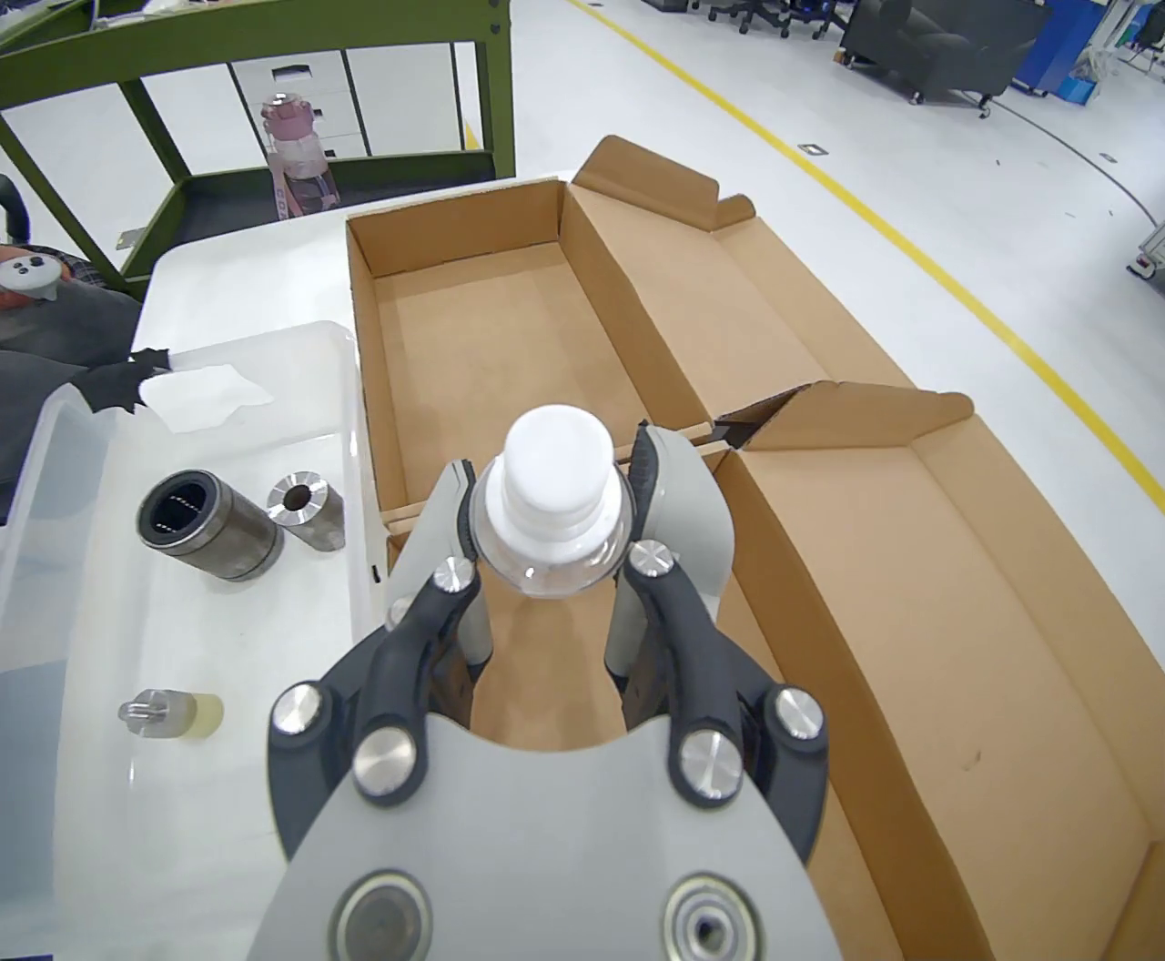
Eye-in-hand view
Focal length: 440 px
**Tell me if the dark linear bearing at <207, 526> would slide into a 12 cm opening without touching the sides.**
yes

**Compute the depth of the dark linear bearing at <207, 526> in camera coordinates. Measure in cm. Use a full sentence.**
In camera coordinates, the dark linear bearing at <207, 526> has a depth of 24.1 cm.

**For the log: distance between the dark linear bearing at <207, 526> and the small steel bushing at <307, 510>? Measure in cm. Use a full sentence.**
From the dark linear bearing at <207, 526> to the small steel bushing at <307, 510> it is 5.1 cm.

